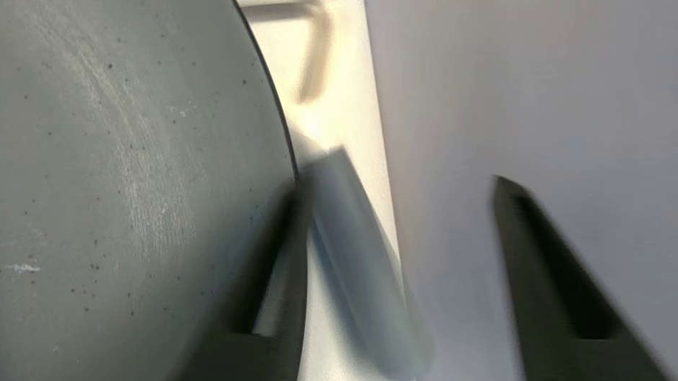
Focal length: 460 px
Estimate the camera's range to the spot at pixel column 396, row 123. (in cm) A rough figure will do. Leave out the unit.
20
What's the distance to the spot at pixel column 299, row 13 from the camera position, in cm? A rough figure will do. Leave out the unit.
18
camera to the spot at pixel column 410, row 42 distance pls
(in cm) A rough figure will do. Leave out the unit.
20
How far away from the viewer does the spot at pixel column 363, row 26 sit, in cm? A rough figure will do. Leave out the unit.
21
